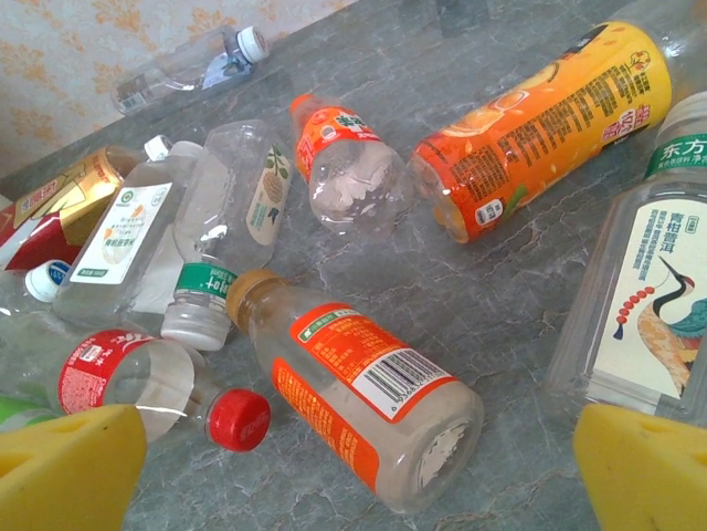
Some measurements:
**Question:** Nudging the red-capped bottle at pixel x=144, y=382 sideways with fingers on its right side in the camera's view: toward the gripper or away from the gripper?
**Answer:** away from the gripper

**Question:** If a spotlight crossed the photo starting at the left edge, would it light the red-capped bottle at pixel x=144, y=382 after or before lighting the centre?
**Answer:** before

